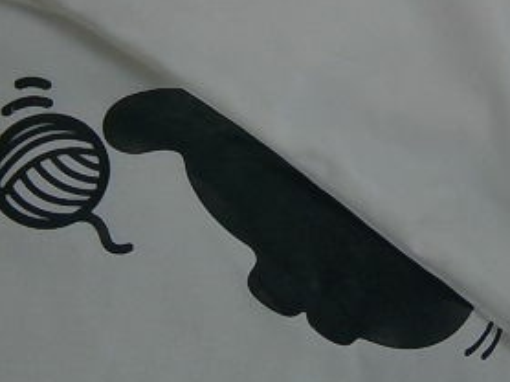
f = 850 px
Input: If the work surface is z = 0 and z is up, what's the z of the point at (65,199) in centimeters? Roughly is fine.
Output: 0 centimetres.
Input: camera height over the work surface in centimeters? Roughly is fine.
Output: 24 centimetres.
